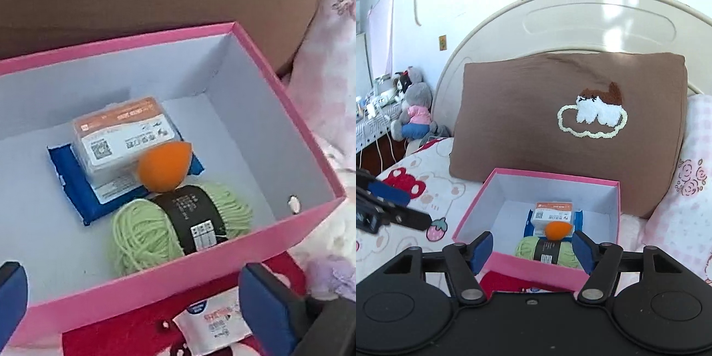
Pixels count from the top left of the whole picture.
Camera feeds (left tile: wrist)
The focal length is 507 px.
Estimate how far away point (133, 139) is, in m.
0.44
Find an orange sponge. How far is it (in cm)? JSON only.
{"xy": [164, 168], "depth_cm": 41.5}
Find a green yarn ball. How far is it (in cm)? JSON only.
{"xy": [143, 242], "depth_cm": 37.1}
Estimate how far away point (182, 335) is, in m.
0.40
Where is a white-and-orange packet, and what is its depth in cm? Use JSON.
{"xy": [123, 137], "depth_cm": 43.7}
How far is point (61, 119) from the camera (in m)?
0.49
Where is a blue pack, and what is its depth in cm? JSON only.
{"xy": [73, 184], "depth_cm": 44.6}
